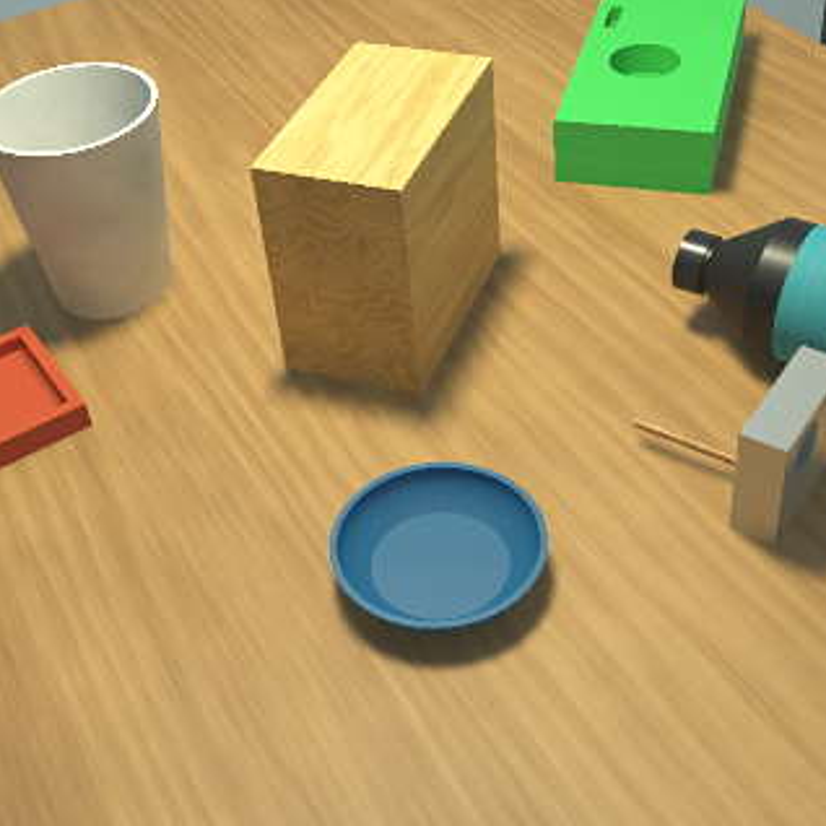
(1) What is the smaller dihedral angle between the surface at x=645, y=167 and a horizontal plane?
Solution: 90°
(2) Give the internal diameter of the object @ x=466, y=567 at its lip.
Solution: 0.083 meters
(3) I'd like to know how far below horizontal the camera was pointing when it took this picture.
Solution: 43°
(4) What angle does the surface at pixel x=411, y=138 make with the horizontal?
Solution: 0°
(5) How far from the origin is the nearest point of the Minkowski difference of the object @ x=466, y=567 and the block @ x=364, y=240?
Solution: 0.062 meters
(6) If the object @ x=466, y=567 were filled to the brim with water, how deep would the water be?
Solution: 0.015 meters
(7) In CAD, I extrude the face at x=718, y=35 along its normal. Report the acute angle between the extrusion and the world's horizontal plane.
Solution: 90°
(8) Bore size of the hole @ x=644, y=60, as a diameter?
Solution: 0.042 meters
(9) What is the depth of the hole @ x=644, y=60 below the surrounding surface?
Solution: 0.019 meters
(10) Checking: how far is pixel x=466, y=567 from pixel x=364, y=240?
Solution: 0.149 meters
